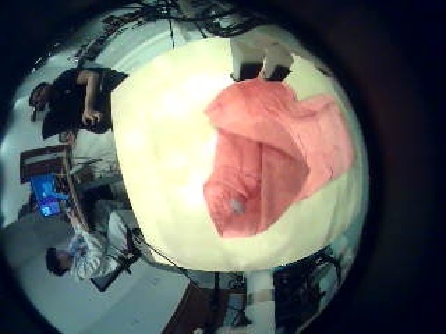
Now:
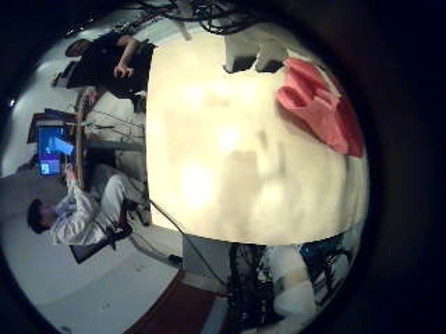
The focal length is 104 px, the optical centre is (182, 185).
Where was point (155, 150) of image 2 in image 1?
[142, 217]
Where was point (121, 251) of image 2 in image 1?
[136, 272]
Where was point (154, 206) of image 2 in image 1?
[153, 252]
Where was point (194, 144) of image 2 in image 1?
[169, 216]
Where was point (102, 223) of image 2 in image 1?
[114, 254]
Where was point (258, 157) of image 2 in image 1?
hidden
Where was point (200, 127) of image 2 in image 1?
[170, 204]
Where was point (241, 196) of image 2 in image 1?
[211, 249]
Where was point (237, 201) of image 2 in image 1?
[208, 251]
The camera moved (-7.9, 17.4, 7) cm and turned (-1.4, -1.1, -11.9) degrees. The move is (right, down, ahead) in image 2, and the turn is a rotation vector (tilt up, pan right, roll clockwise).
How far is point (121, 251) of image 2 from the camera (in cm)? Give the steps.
In image 1: (136, 272)
Lens distortion: too large to triangulate
Estimated depth ≈ 146.7 cm
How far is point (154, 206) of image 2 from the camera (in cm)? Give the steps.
In image 1: (153, 252)
Lens distortion: too large to triangulate
Estimated depth ≈ 31.7 cm
